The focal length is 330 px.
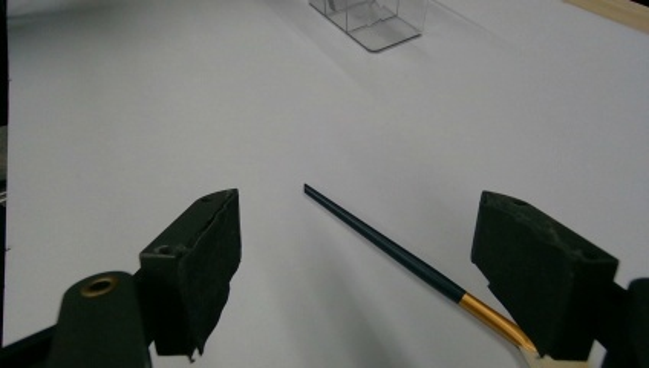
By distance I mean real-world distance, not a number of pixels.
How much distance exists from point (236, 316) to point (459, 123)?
0.190 meters

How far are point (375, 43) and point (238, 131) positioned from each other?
0.495 feet

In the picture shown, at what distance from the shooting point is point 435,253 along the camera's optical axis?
17.7 cm

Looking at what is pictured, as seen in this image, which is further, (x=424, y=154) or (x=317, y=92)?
(x=317, y=92)

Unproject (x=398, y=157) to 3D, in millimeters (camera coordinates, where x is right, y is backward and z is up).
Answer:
(49, -219, 19)

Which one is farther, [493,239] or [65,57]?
[65,57]

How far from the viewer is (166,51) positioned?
322 millimetres

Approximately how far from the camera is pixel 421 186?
204 mm

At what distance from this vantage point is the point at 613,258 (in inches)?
2.58

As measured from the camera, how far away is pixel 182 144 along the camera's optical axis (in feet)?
0.796

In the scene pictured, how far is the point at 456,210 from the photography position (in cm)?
19.2

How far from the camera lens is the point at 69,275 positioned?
0.187 m

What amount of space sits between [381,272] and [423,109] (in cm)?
13.1

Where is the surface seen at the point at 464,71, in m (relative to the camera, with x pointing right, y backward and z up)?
(0.114, -0.269, 0.093)

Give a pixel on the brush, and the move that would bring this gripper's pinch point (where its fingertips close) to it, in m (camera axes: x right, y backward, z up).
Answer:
(383, 243), offset (0.023, -0.067, -0.023)

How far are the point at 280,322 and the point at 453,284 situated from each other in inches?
3.42

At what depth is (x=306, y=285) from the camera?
173 mm

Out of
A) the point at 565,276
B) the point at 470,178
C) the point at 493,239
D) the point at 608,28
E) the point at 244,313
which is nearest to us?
the point at 565,276
